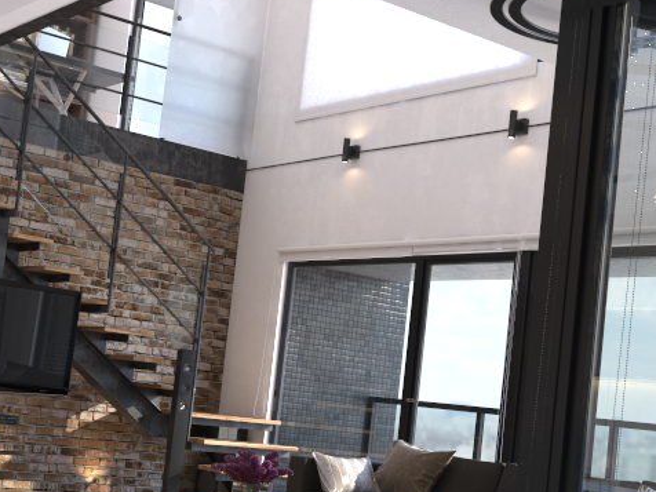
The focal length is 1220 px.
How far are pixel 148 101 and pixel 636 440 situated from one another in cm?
787

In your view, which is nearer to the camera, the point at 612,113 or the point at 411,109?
the point at 612,113

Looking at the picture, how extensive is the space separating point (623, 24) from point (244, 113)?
7715 mm

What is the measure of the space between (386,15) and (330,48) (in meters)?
0.68

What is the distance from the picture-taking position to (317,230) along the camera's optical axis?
9.75m

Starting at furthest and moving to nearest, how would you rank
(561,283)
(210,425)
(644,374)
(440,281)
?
(210,425) → (440,281) → (561,283) → (644,374)

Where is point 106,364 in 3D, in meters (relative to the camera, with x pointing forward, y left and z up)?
(9.24, 1.69, -0.90)

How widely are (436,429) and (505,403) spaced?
0.76 meters

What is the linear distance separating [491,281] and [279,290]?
2.30 meters

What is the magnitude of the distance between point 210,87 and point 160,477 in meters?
3.31

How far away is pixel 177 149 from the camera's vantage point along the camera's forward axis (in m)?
10.2

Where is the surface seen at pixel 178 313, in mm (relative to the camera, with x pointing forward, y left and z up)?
(9074, 1117, -504)

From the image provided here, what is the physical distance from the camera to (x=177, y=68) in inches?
402

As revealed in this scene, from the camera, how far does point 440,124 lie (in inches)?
348

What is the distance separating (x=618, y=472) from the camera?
112 inches

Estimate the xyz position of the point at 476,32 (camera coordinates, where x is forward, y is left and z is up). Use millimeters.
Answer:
(3673, -436, 630)

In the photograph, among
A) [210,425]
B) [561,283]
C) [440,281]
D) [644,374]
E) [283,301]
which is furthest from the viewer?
[283,301]

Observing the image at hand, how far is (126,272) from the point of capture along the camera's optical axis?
8807 millimetres

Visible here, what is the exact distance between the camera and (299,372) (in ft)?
31.9

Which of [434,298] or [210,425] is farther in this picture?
[210,425]

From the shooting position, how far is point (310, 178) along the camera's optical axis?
994 cm

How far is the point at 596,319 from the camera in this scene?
297cm
